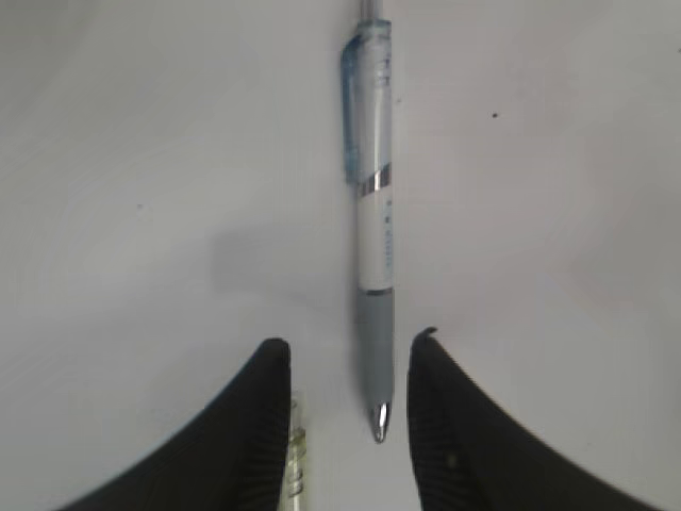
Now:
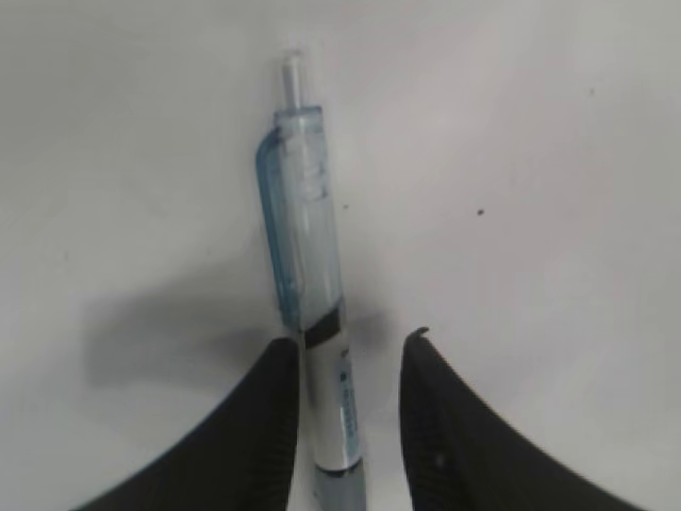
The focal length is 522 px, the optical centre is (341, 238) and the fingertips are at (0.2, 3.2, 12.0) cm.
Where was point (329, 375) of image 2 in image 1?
[376, 216]
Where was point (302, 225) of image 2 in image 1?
[369, 104]
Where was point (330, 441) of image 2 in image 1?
[371, 266]
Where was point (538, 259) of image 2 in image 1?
[537, 154]
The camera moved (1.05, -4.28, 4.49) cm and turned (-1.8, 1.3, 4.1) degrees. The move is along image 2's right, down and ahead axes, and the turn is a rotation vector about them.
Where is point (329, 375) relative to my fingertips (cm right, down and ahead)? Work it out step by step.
Same point in image 1: (376, 216)
Lens distortion: small
Without the rotation = (376, 216) rotated by (1.8, -1.3, -4.1) degrees = (362, 198)
Parallax in y = 198 - 375 = -177 px
Pixels from centre = 198 - 238 = -40 px
Depth = (focal length * move down - pixels from centre * move ahead) / parallax = (522 * (-4.28) - (-40) * 4.49) / (-177) = (-2234.16 - (-179.6)) / (-177) = -2054.56 / (-177) = 11.6 cm
Right of the camera = (x - centre x) * depth / focal length = (329 - 341) * 11.6 / 522 = -0.3 cm
Down from the camera = (y - centre y) * depth / focal length = (375 - 238) * 11.6 / 522 = 3.0 cm
Offset = (right, down, depth) - fingertips = (-0.3, 3.0, 11.6) - (0.2, 3.2, 12.0) = (-0.5, -0.2, -0.4) cm
Between the fingers? yes
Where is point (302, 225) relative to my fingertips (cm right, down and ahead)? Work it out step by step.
Same point in image 1: (369, 104)
Lens distortion: small
Without the rotation = (369, 104) rotated by (1.8, -1.3, -4.1) degrees = (347, 85)
Parallax in y = 85 - 225 = -140 px
Pixels from centre = 85 - 238 = -153 px
Depth = (focal length * move down - pixels from centre * move ahead) / parallax = (522 * (-4.28) - (-153) * 4.49) / (-140) = (-2234.16 - (-686.97)) / (-140) = -1547.19 / (-140) = 11.1 cm
Right of the camera = (x - centre x) * depth / focal length = (302 - 341) * 11.1 / 522 = -0.8 cm
Down from the camera = (y - centre y) * depth / focal length = (225 - 238) * 11.1 / 522 = -0.3 cm
Offset = (right, down, depth) - fingertips = (-0.8, -0.3, 11.1) - (0.2, 3.2, 12.0) = (-1.0, -3.5, -0.9) cm
Between the fingers? no
